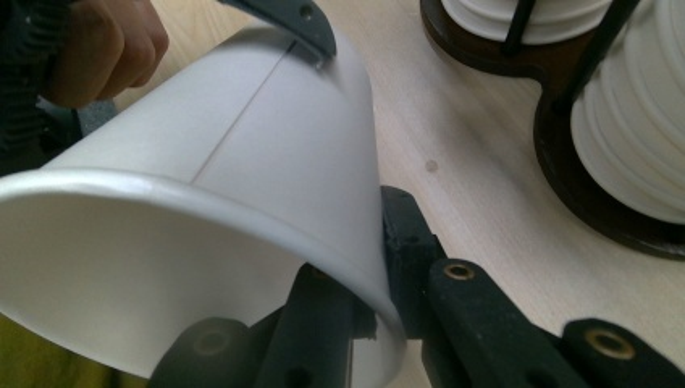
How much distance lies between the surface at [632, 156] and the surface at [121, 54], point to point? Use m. 0.185 metres
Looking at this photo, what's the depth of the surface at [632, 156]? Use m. 0.118 metres
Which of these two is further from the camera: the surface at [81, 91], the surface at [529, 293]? the surface at [529, 293]
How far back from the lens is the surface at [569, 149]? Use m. 0.150 metres
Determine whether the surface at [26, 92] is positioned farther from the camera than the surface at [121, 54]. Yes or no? no
